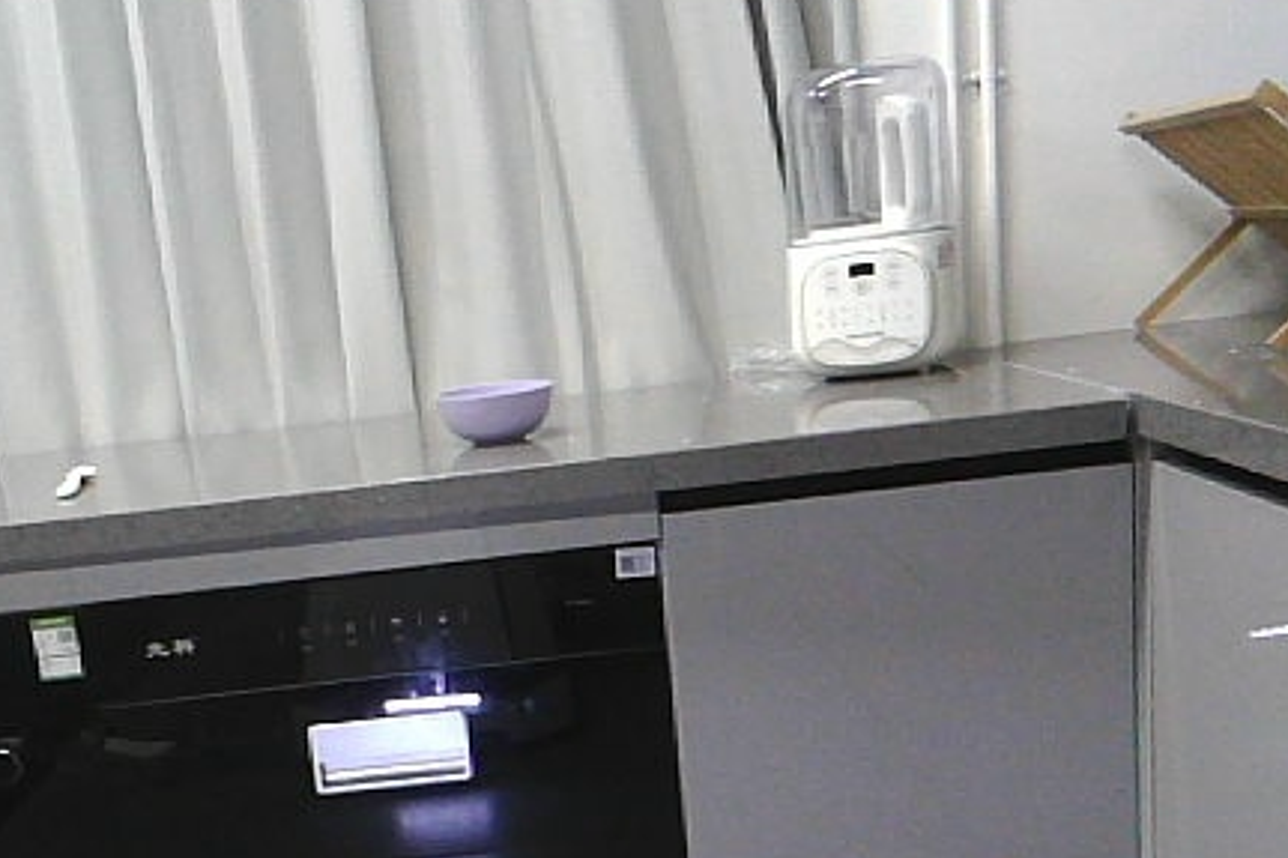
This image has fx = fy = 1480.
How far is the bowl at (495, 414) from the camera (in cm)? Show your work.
Physical size ≈ 11.3 cm
Edges: (444, 420), (548, 408)
Size in pixels = √((548 − 444)² + (420 − 408)²) = 105 px
Distance = focal length × physical size / size in pixels = 1480 × 11.3 / 105 = 159.3 cm
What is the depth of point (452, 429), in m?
1.618
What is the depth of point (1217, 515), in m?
1.255
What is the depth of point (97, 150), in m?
1.979
